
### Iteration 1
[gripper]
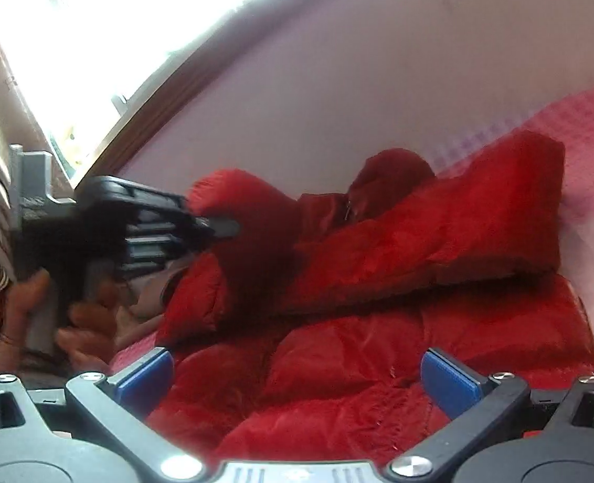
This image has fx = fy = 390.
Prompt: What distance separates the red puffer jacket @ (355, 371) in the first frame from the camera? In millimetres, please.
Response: 221 millimetres


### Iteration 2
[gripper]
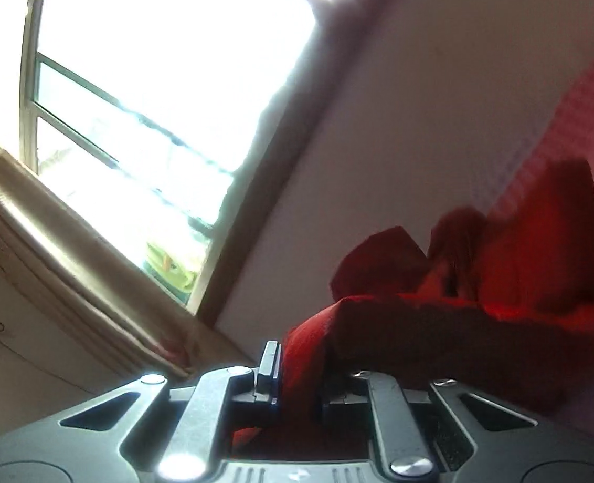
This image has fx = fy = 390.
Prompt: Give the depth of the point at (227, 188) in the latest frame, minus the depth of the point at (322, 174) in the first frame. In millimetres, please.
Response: 207 millimetres

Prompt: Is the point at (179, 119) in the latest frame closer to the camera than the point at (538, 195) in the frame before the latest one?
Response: No


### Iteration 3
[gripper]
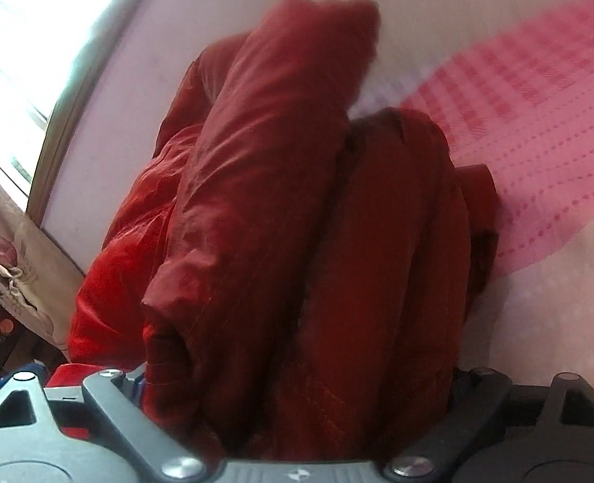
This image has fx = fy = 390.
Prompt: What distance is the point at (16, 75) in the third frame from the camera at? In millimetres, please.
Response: 673 millimetres

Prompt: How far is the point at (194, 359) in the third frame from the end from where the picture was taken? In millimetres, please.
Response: 362 millimetres

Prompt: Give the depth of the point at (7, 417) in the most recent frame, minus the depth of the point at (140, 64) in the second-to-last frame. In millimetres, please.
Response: -821 millimetres

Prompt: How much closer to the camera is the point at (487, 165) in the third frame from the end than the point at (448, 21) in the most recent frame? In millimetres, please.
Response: 83 millimetres

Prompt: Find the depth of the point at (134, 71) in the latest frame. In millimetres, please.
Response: 528 millimetres

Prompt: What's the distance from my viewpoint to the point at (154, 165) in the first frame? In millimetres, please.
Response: 831 millimetres

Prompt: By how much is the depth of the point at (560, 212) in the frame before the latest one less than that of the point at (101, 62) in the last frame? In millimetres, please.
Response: 251 millimetres

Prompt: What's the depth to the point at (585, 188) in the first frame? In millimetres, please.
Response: 275 millimetres

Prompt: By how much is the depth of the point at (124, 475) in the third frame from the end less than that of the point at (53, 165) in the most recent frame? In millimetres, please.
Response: 650 millimetres

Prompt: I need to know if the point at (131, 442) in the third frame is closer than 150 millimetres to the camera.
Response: Yes

